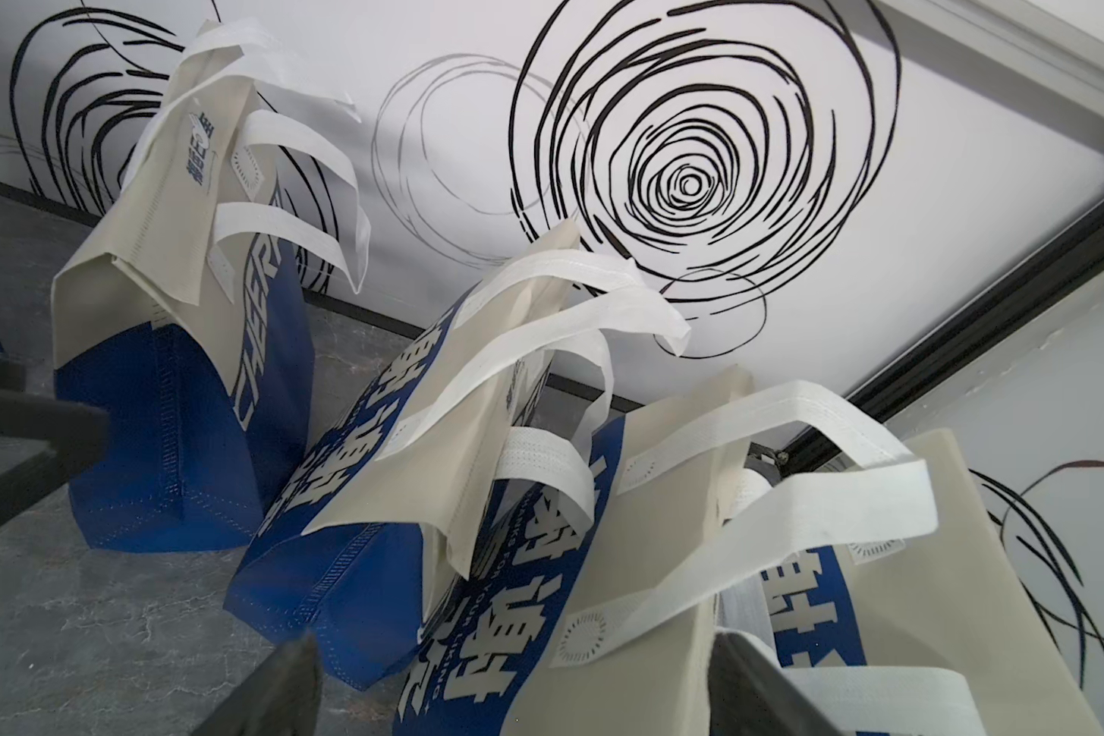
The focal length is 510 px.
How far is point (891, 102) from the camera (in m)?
0.393
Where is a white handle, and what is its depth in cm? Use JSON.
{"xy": [629, 308], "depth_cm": 23.9}
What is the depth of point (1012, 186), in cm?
42.1
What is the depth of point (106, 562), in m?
0.353
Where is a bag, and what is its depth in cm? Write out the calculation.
Pixel: (356, 558)
Endpoints: (274, 641), (652, 292)
Apparent size = sqrt((652 - 274)^2 + (641 - 292)^2) = 514 px
Physical size: about 30.4 cm
Distance from the camera = focal length * physical size / apparent size = 510 * 30.4 / 514 = 30.2 cm
